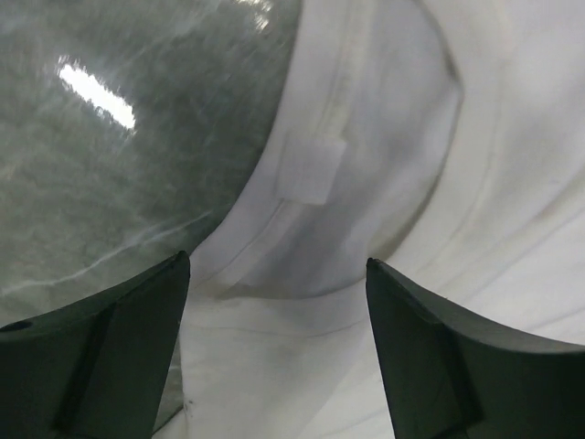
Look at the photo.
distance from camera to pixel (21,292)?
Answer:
168 millimetres.
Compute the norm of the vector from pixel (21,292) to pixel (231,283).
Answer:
99 millimetres.
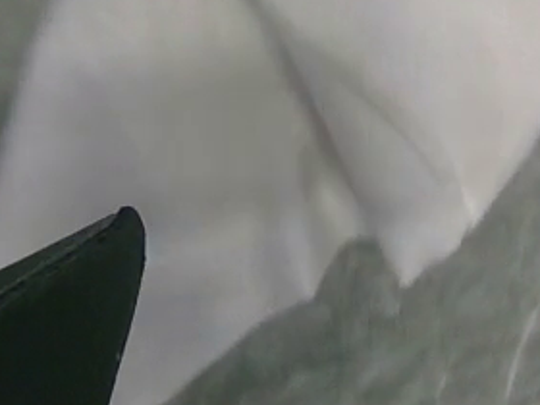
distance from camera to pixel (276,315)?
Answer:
269 millimetres.
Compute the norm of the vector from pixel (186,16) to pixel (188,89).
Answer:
23 millimetres.
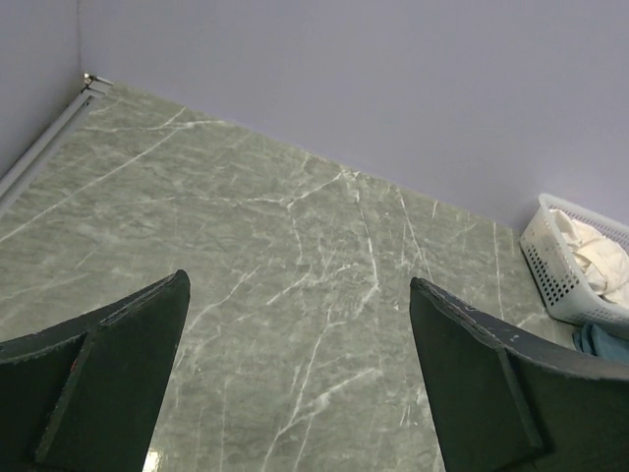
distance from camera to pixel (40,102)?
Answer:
533 millimetres.
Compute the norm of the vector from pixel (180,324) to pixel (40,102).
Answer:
559 millimetres.
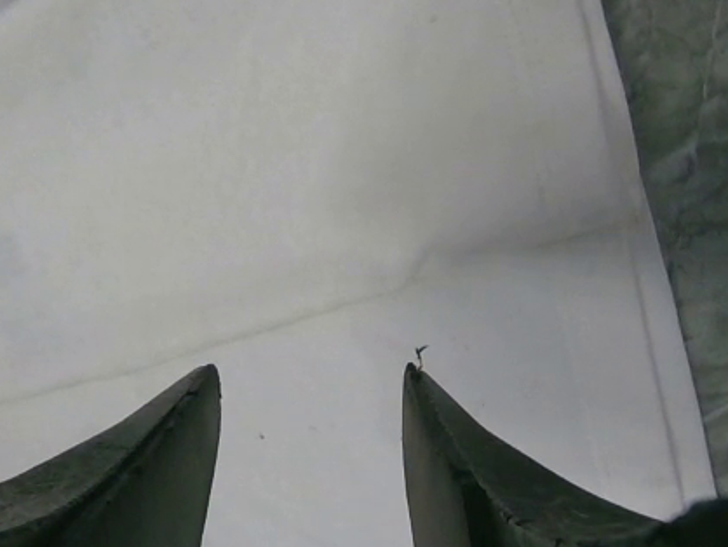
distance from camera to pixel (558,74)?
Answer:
170 millimetres.
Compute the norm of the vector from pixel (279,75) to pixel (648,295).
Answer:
114 millimetres.
